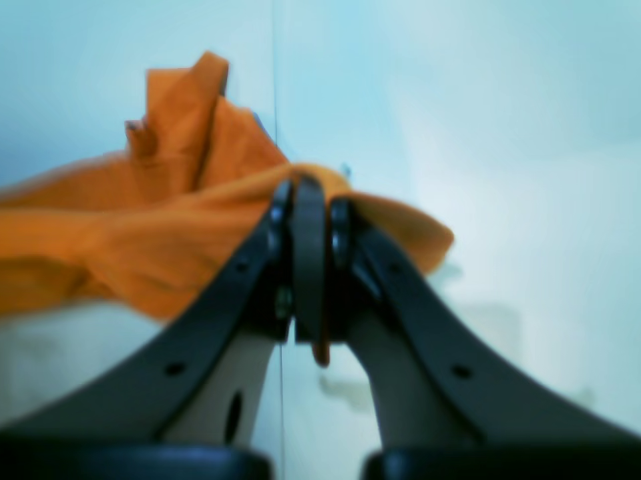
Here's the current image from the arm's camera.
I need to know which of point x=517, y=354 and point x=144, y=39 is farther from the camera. point x=144, y=39
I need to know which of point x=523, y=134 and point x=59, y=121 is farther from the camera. point x=59, y=121
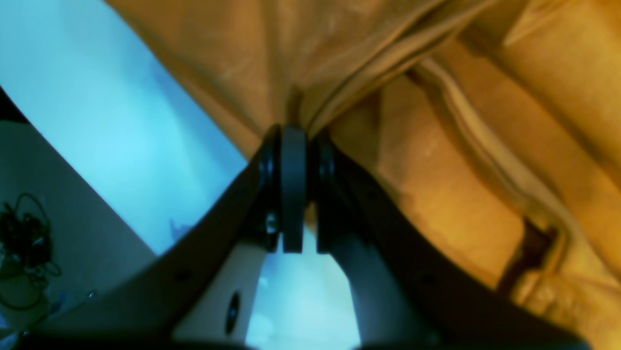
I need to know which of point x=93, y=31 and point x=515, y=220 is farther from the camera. point x=93, y=31
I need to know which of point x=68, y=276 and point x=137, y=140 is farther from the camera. point x=68, y=276
